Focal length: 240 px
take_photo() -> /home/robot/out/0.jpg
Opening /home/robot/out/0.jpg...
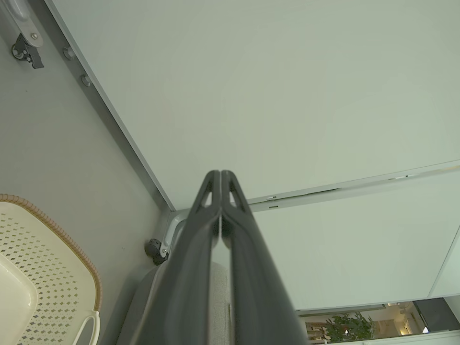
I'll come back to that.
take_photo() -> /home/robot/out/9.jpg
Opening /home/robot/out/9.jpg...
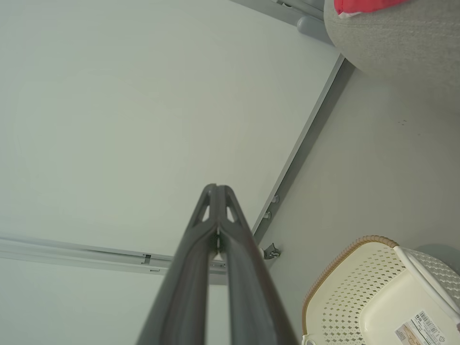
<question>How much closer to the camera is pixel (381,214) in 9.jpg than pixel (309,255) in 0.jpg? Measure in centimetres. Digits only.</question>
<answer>55</answer>
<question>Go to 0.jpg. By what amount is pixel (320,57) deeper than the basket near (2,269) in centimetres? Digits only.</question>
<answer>22</answer>
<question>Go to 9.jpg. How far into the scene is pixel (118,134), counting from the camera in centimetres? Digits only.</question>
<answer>71</answer>
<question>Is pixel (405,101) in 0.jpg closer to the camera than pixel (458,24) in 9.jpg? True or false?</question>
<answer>False</answer>
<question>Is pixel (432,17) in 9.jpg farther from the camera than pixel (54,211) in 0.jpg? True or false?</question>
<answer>False</answer>
